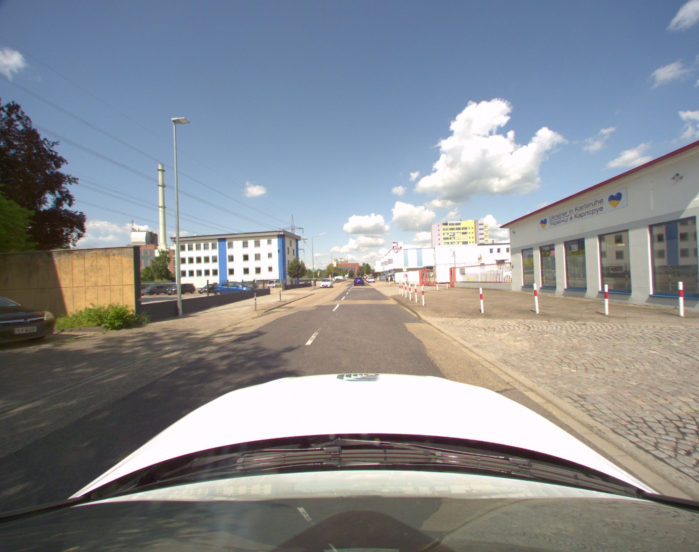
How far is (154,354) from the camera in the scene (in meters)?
6.31

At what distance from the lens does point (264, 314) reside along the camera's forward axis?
12934mm

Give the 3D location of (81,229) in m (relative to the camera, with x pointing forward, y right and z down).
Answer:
(22.12, -23.12, -3.75)

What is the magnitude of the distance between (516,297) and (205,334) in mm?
14726

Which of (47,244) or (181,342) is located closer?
(181,342)

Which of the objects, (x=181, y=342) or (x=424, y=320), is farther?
(x=424, y=320)

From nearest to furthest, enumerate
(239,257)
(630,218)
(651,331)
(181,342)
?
(651,331) → (181,342) → (630,218) → (239,257)

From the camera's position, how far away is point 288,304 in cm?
1769

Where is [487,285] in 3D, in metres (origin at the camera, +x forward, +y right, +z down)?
(20.66, 10.54, 0.86)

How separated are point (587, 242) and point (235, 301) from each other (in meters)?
19.6

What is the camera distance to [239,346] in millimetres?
6525

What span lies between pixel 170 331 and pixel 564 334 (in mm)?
11588

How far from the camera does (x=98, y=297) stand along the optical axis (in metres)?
9.57

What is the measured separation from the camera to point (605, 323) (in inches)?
273

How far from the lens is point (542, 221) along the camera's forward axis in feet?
47.0

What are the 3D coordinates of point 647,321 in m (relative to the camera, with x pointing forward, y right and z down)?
(6.81, 7.64, 1.21)

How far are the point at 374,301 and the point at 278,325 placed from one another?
31.1ft

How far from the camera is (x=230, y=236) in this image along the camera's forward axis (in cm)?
5865

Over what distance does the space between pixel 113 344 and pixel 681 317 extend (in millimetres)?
15445

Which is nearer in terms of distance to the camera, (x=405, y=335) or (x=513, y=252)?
(x=405, y=335)

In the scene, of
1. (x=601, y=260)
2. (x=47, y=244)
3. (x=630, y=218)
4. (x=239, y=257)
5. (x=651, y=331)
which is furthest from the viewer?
(x=239, y=257)

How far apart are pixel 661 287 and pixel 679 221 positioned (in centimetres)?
205

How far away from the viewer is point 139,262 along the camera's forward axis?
9.58 meters
